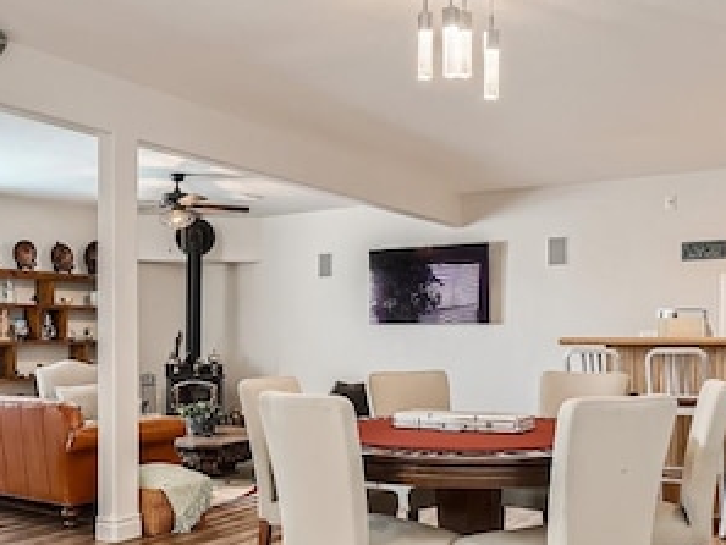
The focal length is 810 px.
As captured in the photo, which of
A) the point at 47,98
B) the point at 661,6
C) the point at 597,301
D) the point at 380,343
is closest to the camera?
the point at 661,6

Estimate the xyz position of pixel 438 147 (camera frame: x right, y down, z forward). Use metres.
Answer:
(0.58, -0.93, 6.23)

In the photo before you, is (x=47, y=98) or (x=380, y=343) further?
(x=380, y=343)

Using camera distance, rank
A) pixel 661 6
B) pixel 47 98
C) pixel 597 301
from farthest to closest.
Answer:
pixel 597 301 → pixel 47 98 → pixel 661 6

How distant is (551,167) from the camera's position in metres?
6.84

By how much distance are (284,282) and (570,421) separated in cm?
725

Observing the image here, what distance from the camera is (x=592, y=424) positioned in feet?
7.48

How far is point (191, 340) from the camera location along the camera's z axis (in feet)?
28.7

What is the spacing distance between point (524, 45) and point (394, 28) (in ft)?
2.21

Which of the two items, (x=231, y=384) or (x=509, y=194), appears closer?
(x=509, y=194)

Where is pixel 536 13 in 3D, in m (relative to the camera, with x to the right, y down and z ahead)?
(0.76, -1.12, 3.63)

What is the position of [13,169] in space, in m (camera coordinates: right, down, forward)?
(-2.89, -0.83, 6.82)

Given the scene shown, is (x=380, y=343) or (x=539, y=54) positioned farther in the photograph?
(x=380, y=343)

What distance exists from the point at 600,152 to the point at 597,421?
437cm

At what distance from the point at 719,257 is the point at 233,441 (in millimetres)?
4307

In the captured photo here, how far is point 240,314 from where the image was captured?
964cm

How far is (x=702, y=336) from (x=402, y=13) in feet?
9.40

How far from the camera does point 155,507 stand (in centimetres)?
455

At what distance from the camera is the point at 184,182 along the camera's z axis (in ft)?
24.0

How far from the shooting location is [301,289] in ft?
30.2

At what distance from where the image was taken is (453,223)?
7.92 m

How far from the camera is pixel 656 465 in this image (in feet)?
7.93

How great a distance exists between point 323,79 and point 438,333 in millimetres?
4136
